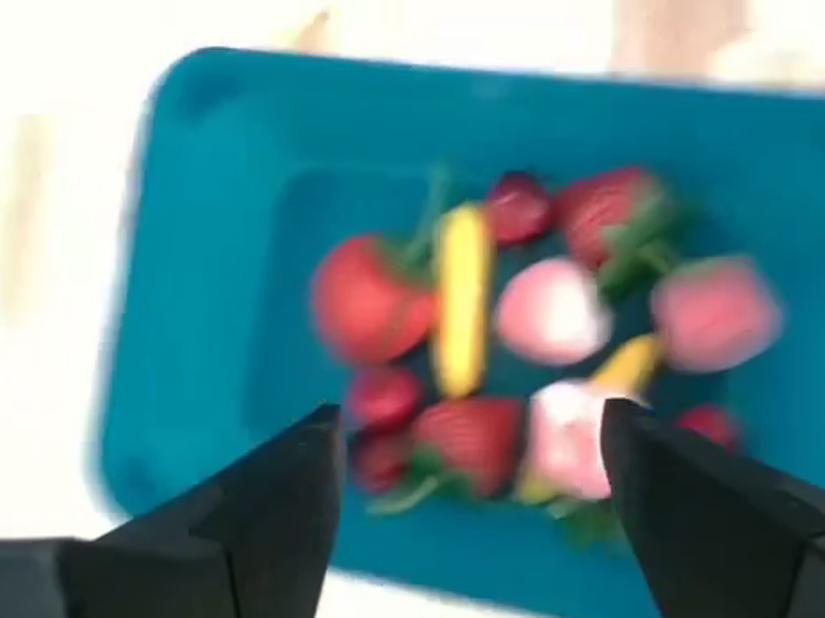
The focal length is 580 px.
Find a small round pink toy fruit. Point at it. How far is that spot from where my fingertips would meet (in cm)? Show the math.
Where the fingertips would meet: at (471, 427), depth: about 11.0 cm
Small round pink toy fruit: at (715, 305), depth: about 16.0 cm
Forward = object depth - fingertip depth = 16.0 - 11.0 = 5.0 cm
Right of the fingertips: about 7.3 cm
Down from the fingertips: about -2.5 cm
Total distance = sqrt(forward^2 + right^2 + down^2) = sqrt(5.0^2 + 7.3^2 + (-2.5)^2) = 9.2 cm
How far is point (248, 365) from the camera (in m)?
0.210
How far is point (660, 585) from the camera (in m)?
0.086
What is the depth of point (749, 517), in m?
0.065
